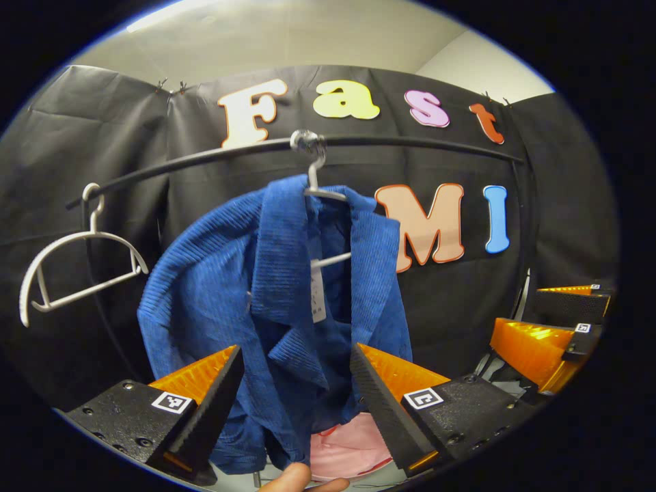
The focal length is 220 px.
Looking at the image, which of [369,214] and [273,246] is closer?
[273,246]

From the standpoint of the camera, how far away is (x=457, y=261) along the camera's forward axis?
0.668 meters

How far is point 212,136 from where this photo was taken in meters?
0.584

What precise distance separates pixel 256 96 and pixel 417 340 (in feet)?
3.661

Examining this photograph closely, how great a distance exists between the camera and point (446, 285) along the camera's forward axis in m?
0.666

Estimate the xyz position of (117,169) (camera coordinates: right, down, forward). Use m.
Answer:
(-0.601, -0.271, 0.374)

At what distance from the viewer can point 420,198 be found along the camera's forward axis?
2.088ft

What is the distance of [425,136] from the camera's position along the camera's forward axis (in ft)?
2.098

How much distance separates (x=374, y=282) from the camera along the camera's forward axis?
254 mm

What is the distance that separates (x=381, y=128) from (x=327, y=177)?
29.0cm

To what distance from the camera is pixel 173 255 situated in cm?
12.6

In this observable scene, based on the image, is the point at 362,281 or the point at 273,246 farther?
the point at 362,281

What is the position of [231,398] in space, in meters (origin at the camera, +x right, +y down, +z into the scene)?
(-0.051, 0.100, 0.087)

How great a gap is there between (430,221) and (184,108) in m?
1.037

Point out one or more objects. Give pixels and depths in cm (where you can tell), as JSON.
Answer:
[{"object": "empty hanger", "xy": [76, 263]}, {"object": "blue corduroy jacket", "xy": [267, 294], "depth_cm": 15.7}]

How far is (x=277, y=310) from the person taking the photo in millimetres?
161

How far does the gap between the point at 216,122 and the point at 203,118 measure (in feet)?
0.241

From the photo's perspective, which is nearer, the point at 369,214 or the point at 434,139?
the point at 369,214
